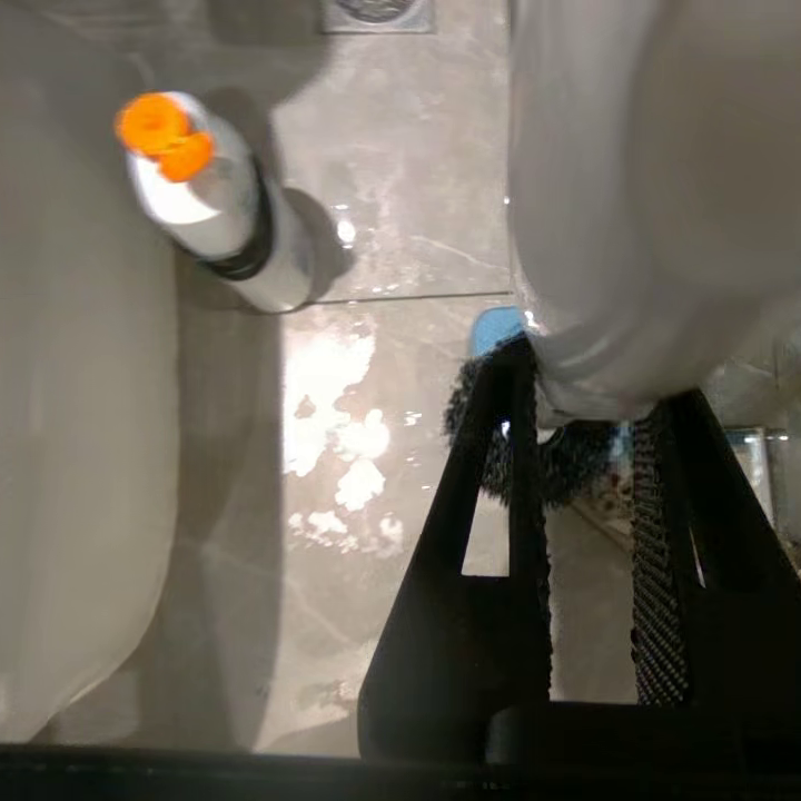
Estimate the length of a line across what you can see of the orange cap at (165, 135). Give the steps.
Physical size ≈ 2.9 cm
Opposite edges: (145, 156), (186, 114)
Size in the image = √((186 - 145)² + (156 - 114)²) = 59 px
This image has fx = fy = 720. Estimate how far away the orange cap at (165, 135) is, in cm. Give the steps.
Depth = focal length · physical size / size in the image = 720 · 2.9 / 59 = 35.4 cm
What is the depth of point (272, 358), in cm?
60.3
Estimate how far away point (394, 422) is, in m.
0.61
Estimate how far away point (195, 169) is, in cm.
33.9
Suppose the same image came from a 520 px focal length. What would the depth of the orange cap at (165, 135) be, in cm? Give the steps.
Depth = focal length · physical size / size in the image = 520 · 2.9 / 59 = 25.6 cm
